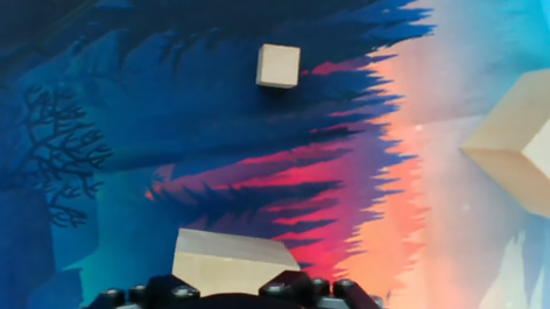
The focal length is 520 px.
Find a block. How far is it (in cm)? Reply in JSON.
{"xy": [533, 145], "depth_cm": 24.9}
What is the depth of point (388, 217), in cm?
30.7
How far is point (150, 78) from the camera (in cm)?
29.2
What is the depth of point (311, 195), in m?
0.30
